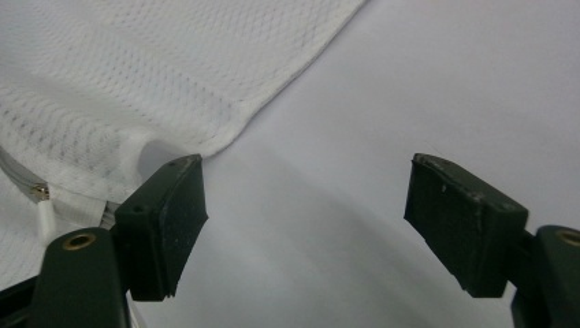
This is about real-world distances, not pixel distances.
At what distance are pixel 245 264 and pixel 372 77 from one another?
0.123 metres

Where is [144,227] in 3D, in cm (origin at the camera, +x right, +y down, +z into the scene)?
(-3.2, 1.4, 6.5)

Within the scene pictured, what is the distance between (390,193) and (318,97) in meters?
0.067

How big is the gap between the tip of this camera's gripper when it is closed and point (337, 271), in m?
0.045

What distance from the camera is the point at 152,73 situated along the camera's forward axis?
0.188 metres

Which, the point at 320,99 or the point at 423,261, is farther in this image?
the point at 320,99

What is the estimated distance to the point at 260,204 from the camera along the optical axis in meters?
0.146

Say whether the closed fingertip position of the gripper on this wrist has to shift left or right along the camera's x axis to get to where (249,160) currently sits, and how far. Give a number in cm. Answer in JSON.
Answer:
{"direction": "left", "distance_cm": 3.0}

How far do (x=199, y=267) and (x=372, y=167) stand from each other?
9.4 centimetres

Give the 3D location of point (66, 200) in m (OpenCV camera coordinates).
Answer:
(-0.106, 0.017, 0.141)

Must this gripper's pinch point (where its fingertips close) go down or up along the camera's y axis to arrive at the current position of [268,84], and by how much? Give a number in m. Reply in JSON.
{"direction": "up", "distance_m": 0.053}

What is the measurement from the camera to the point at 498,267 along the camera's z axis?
0.230 ft

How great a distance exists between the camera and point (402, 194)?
0.140 m

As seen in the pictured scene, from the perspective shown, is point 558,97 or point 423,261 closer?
point 423,261

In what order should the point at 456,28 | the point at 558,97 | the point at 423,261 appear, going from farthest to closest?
the point at 456,28
the point at 558,97
the point at 423,261

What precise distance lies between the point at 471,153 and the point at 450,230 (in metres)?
0.082

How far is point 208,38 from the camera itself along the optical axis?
200 millimetres

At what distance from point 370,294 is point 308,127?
0.086 metres

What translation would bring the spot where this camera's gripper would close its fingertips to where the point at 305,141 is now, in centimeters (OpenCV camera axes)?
(0.0, -1.8, 4.6)

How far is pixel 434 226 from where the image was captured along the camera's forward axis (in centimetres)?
8.7

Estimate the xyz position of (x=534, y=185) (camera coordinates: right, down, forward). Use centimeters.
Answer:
(11.1, 1.0, 13.4)

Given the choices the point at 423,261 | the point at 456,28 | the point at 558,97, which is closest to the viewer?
the point at 423,261

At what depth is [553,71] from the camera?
157mm

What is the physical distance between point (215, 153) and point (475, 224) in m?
0.121

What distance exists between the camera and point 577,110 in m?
0.145

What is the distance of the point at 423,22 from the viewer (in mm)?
185

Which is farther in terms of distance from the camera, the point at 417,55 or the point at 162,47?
the point at 162,47
